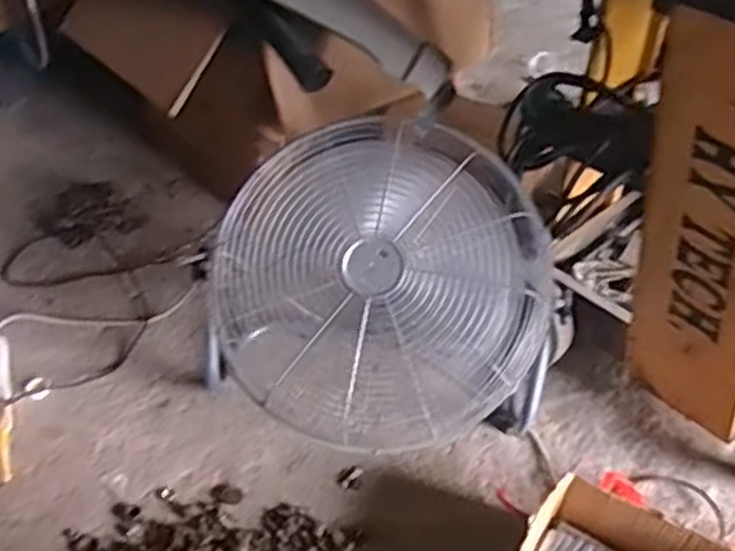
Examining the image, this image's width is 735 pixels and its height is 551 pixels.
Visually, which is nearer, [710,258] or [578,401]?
[710,258]

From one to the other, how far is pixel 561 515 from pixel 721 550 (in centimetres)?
18.7

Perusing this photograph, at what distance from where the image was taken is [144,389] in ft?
3.964

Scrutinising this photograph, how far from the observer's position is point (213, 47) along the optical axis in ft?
3.991

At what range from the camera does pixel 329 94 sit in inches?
48.23

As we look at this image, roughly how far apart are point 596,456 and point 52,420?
81.0 cm

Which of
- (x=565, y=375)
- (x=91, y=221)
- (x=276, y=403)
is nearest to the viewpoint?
(x=276, y=403)

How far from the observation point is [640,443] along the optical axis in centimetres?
117.2

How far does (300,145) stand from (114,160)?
2.166ft

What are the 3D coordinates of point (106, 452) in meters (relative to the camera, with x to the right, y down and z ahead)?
(-0.378, 0.257, 1.120)

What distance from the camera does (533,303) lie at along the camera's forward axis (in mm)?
974

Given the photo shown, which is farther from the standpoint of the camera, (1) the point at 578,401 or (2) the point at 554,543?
(1) the point at 578,401

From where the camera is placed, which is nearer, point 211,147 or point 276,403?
point 276,403

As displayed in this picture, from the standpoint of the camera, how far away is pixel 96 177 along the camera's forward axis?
1.538m

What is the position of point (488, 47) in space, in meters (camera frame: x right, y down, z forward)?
(0.240, -0.452, 1.530)

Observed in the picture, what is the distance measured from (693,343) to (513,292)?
28.0 centimetres

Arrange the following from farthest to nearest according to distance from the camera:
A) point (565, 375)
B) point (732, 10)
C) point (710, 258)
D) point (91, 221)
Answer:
point (91, 221) → point (565, 375) → point (710, 258) → point (732, 10)

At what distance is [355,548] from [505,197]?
19.95 inches

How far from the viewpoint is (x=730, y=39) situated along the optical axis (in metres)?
0.823

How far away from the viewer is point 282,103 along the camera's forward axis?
1.242 metres

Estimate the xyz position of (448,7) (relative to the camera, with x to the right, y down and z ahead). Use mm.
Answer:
(151, -500, 1444)

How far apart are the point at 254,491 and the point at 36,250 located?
0.637m

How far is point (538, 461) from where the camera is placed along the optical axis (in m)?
1.139
